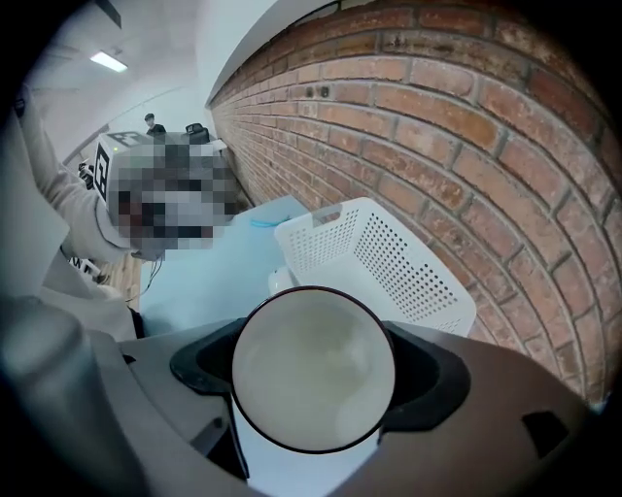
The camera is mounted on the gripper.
* **distant one of the spot at pixel <190, 276>, the spot at pixel <372, 133>:** the spot at pixel <190, 276>
* **distance camera to the spot at pixel <249, 264>:** 467 mm
* **depth of the spot at pixel <384, 127>:** 224 mm
* **point-to-point distance the spot at pixel <384, 127>–the spot at pixel <249, 264>:** 521 mm
